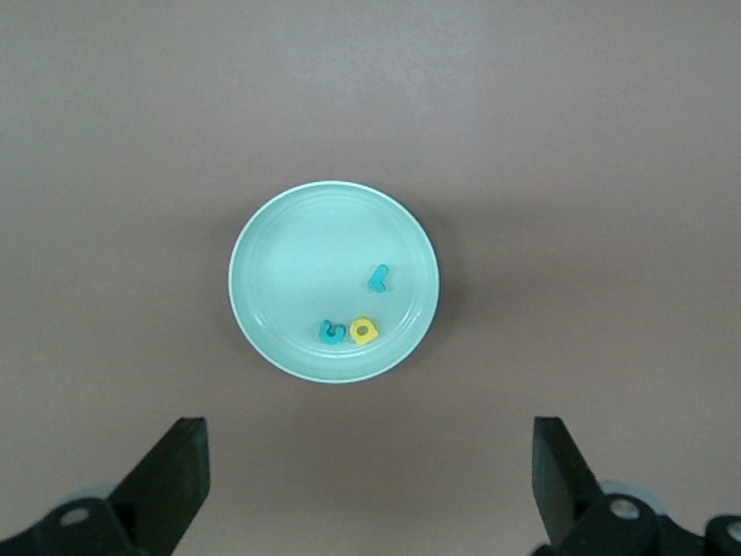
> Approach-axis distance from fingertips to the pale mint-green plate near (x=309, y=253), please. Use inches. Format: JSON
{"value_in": 15}
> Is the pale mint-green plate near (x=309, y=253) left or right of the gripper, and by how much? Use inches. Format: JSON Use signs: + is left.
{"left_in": 3}
